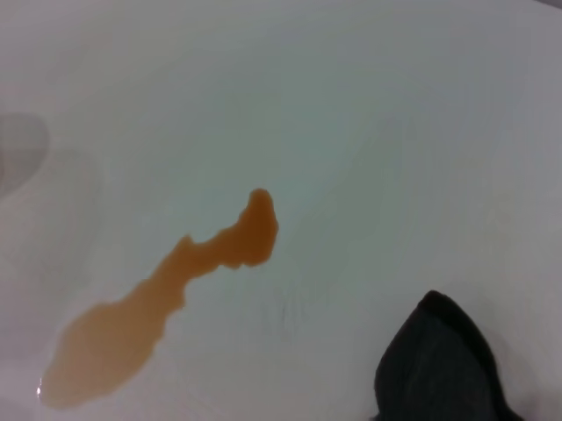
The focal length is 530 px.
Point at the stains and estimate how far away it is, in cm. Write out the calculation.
Position in the image: (159, 303)
Edges: (40, 396), (275, 216)
Apparent size = sqrt((275 - 40)^2 + (396 - 216)^2) = 296 px
Actual size ≈ 15.1 cm
Distance = focal length * actual size / apparent size = 530 * 15.1 / 296 = 27.0 cm
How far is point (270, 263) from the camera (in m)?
0.29
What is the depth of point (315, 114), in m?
0.34
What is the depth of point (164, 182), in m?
0.33
